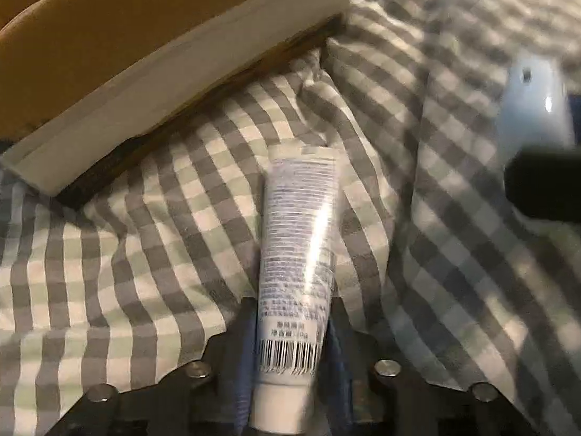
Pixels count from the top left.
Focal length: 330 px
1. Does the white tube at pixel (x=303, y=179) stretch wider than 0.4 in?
Yes.
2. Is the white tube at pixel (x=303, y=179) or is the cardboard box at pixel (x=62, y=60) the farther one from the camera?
The white tube.
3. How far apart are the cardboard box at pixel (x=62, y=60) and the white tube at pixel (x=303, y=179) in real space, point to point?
10.5 cm.
